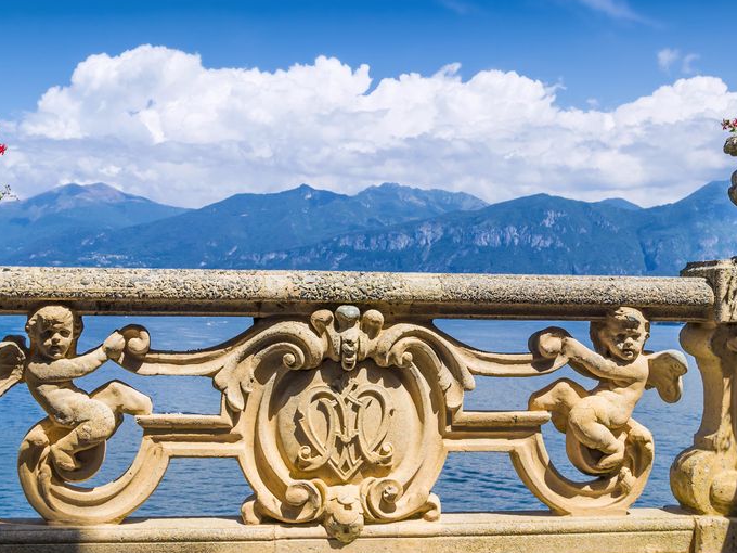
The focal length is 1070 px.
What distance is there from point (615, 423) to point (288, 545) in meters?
1.55

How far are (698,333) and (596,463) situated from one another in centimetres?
79

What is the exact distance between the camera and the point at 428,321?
4.72m

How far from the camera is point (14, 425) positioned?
2412 cm

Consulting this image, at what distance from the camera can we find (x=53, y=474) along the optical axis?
14.8 ft

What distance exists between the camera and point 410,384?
4.73 meters

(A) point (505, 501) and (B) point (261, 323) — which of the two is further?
(A) point (505, 501)

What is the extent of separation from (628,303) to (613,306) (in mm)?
66

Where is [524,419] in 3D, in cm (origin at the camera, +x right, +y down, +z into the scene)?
(69, 63, 475)

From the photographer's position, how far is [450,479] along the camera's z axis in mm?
16097

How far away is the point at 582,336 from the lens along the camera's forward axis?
52672 mm

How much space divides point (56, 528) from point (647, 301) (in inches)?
108

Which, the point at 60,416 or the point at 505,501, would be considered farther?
the point at 505,501

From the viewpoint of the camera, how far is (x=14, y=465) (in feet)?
63.0

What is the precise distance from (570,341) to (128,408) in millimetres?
1931

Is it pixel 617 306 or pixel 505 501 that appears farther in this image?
pixel 505 501

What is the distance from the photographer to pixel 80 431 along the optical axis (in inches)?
175

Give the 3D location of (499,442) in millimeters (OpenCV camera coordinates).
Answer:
(582, 742, 4772)

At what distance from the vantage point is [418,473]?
4726 mm

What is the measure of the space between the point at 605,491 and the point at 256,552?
1.62 meters

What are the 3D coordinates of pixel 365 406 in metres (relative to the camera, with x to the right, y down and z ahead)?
(-0.01, 0.56, 4.66)
